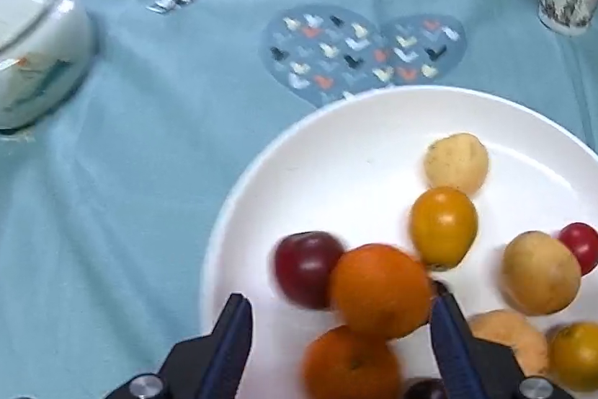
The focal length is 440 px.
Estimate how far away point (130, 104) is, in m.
0.302
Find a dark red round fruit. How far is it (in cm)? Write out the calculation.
Location: (305, 260)
Endpoints: (294, 303), (315, 232)
Apparent size = sqrt((315 - 294)^2 + (303 - 232)^2) = 74 px
Physical size ≈ 3.6 cm
Depth = focal length * physical size / apparent size = 440 * 3.6 / 74 = 21.4 cm
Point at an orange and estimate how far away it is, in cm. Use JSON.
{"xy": [353, 381], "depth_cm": 17.2}
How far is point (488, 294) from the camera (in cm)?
23.2
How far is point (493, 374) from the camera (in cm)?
8.0
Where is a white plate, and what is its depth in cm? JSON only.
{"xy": [345, 172], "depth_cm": 26.4}
